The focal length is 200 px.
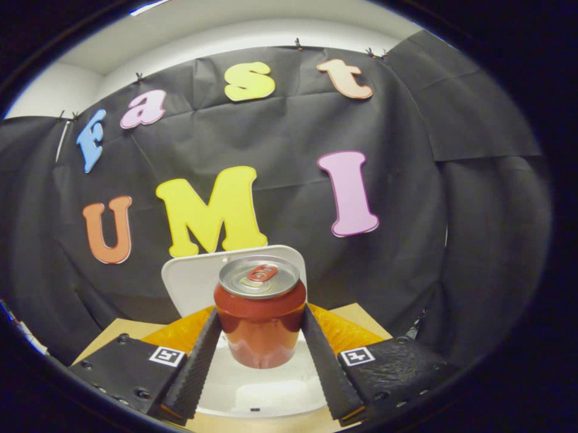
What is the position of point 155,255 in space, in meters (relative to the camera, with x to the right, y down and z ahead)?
(-0.473, 0.158, 0.553)

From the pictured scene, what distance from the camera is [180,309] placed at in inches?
8.32

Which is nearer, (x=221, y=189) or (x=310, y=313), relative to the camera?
(x=310, y=313)

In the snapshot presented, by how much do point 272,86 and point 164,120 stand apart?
439 millimetres

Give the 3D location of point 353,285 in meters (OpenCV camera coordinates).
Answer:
(0.257, 0.297, 0.668)

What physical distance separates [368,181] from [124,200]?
88.4 centimetres

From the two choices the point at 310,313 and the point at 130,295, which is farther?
the point at 130,295

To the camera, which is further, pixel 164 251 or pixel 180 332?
pixel 164 251

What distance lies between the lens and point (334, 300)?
26.60 inches

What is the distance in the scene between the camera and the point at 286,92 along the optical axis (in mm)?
578

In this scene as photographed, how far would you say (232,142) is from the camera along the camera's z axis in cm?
58.0

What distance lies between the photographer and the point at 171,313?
1.858ft

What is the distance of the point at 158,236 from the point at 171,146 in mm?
373

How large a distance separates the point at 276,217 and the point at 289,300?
1.667ft

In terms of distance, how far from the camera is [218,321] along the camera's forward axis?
105mm

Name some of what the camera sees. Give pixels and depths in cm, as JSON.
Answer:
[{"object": "red pop can", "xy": [260, 319], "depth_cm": 9.1}]

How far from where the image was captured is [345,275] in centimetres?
65.0

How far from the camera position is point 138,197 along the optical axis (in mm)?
537
